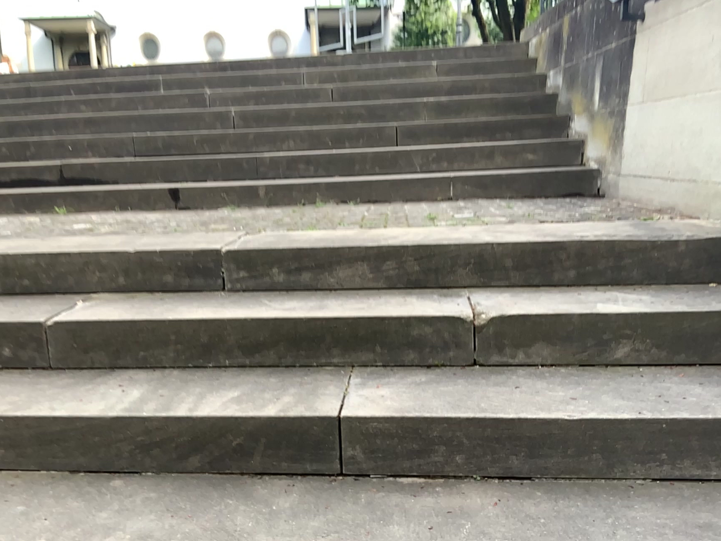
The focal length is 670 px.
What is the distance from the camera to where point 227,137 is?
458 centimetres

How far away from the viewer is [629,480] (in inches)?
59.2

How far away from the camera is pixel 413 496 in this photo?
147cm

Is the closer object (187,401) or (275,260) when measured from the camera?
(187,401)

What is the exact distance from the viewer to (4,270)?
2.38 m

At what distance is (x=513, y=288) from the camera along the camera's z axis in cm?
203

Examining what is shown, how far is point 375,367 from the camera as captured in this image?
176cm

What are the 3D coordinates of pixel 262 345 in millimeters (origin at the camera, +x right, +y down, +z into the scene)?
(-277, 211, 1884)

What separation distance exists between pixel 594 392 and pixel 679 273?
63cm

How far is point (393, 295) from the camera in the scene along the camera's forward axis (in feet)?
6.90

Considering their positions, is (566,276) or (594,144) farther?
(594,144)

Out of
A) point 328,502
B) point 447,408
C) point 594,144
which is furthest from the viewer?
point 594,144

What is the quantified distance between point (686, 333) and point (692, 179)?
0.89 m

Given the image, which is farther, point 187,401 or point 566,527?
point 187,401

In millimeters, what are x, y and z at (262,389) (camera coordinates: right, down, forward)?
(-252, 305, 1715)

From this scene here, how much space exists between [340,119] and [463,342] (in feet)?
10.0

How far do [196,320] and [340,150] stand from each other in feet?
7.74

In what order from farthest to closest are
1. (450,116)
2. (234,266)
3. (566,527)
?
1. (450,116)
2. (234,266)
3. (566,527)

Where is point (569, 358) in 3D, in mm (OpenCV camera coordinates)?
(551, 230, 1785)

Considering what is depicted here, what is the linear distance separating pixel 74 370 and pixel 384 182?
2.34 m

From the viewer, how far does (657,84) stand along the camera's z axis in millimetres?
2788

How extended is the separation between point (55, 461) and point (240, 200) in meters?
2.33

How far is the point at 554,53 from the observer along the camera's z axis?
4.44 m
